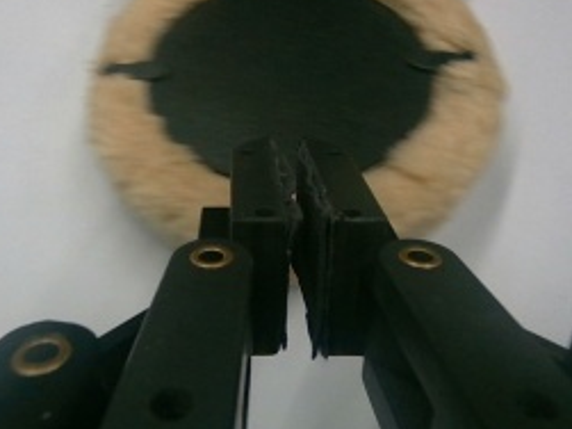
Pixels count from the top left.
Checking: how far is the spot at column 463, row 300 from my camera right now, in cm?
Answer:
~6.8 cm.
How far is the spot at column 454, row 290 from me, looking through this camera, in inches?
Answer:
~2.7 in.
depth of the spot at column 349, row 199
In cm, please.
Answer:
~8.4 cm.
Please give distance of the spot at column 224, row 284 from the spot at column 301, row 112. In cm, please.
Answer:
~8.5 cm.
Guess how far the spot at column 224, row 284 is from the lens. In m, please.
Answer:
~0.070 m.
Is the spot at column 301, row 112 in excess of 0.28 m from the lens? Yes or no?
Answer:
No.
